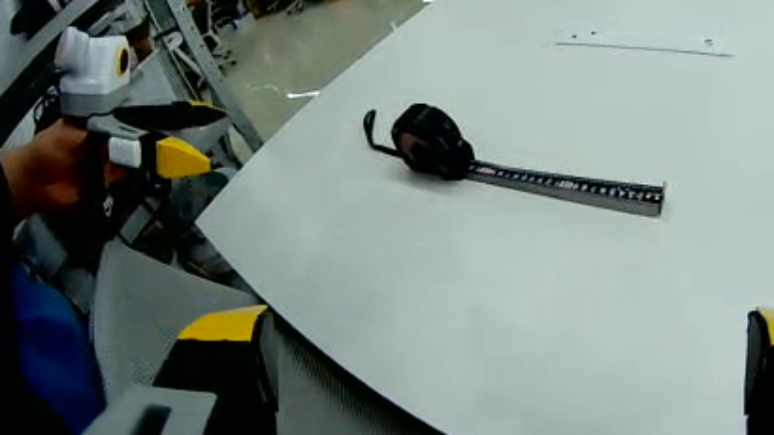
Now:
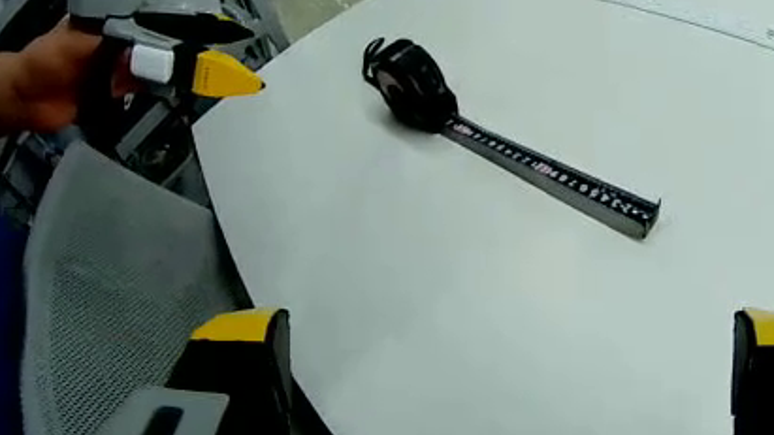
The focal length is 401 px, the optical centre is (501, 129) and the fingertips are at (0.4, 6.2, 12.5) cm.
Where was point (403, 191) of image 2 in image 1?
[446, 231]
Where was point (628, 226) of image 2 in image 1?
[646, 210]
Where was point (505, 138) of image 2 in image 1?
[525, 169]
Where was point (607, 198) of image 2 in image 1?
[623, 193]
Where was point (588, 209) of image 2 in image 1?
[611, 205]
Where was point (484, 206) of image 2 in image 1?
[523, 226]
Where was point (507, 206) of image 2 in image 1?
[542, 221]
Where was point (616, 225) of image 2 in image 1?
[637, 211]
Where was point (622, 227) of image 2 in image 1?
[642, 212]
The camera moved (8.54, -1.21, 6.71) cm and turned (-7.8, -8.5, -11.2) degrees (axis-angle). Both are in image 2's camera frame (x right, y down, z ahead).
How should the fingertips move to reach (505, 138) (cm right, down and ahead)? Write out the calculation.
Match in image 1: (525, 169)
Lens distortion: small
With the camera's turn undone = (525, 169) rotated by (7.8, 8.5, 11.2) degrees = (582, 125)
Disparity in x = 582 - 505 = 77 px
Pixels from centre = 582 - 501 = 81 px
Depth = (focal length × move right - pixels from centre × move ahead) / disparity = (401 × 8.54 - 81 × 6.71) / 77 = (3424.54 - 543.51) / 77 = 2881.03 / 77 = 37.4 cm
Right of the camera = (x - centre x) × depth / focal length = (505 - 501) × 37.4 / 401 = 0.4 cm
Down from the camera = (y - centre y) × depth / focal length = (138 - 129) × 37.4 / 401 = 0.8 cm
From the fingertips = (right, down, depth) - fingertips = (0.4, 0.8, 37.4) - (0.4, 6.2, 12.5) = (0.0, -5.4, 24.9) cm
Is that point where the fingertips would close? no
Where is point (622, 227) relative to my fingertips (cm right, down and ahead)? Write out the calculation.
Match in image 1: (642, 212)
Lens distortion: small
With the camera's turn undone = (642, 212) rotated by (7.8, 8.5, 11.2) degrees = (694, 192)
Disparity in x = 694 - 622 = 72 px
Pixels from centre = 694 - 501 = 193 px
Depth = (focal length × move right - pixels from centre × move ahead) / disparity = (401 × 8.54 - 193 × 6.71) / 72 = (3424.54 - 1295.03) / 72 = 2129.51 / 72 = 29.6 cm
Right of the camera ≈ 9.5 cm
Down from the camera ≈ 7.7 cm
From the fingertips = (right, down, depth) - fingertips = (9.5, 7.7, 29.6) - (0.4, 6.2, 12.5) = (9.1, 1.5, 17.1) cm
Is that point where the fingertips would close? no
